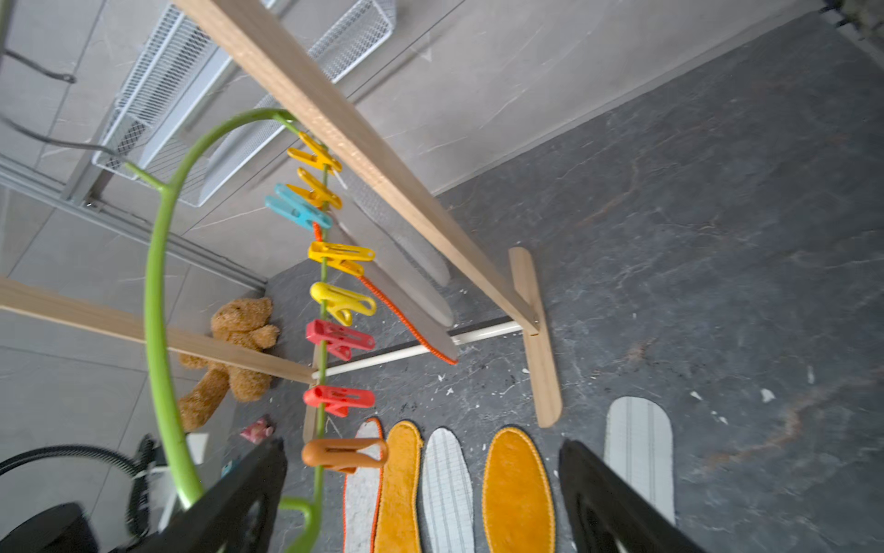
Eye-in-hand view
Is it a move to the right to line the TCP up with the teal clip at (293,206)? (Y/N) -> N
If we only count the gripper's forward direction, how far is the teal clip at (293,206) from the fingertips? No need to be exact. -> 0.20 m from the fingertips.
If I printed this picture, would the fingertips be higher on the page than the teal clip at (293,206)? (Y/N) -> N.
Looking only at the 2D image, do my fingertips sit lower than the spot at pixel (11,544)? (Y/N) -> N.
